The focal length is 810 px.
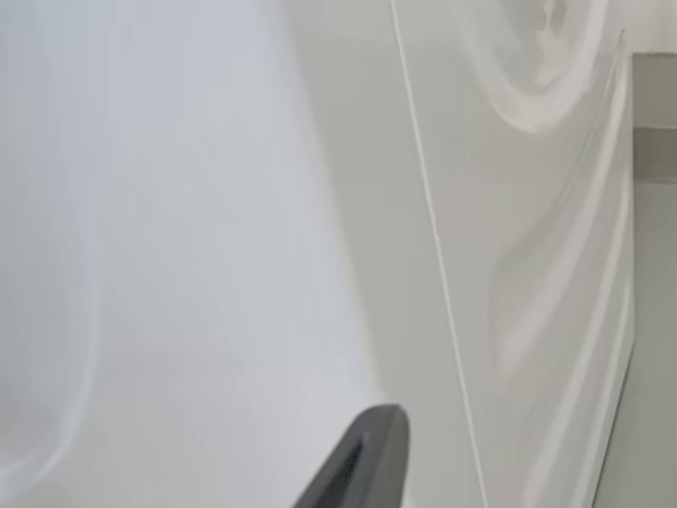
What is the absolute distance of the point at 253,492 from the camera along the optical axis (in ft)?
0.942

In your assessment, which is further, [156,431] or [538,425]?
[538,425]

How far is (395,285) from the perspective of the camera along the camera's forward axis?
23.9 cm

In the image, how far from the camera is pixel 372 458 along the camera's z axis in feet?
0.317

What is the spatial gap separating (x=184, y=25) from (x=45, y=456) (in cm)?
20.7

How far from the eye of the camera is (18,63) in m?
0.247

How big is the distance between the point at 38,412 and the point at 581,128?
31.4cm

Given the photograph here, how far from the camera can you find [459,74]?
0.279 metres

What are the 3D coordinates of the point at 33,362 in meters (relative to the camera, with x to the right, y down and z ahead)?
(-0.110, 0.042, 0.326)

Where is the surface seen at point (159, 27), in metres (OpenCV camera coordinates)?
(-0.037, -0.048, 0.197)

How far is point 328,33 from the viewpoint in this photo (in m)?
0.200

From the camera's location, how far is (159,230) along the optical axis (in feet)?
0.761

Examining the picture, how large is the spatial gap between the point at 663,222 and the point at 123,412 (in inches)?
31.28

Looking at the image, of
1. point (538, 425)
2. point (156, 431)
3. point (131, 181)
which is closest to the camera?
point (131, 181)

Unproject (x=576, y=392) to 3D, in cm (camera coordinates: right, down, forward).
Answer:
(14.7, 8.7, 49.0)

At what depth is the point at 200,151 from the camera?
8.32 inches

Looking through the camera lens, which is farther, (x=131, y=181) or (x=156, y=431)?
(x=156, y=431)

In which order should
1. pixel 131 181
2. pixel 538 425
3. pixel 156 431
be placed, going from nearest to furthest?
pixel 131 181 → pixel 156 431 → pixel 538 425

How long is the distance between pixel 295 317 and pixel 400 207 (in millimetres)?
44

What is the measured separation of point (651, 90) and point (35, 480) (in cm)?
96.9

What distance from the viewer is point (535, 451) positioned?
400 mm

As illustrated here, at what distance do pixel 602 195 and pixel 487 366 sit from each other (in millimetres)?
265
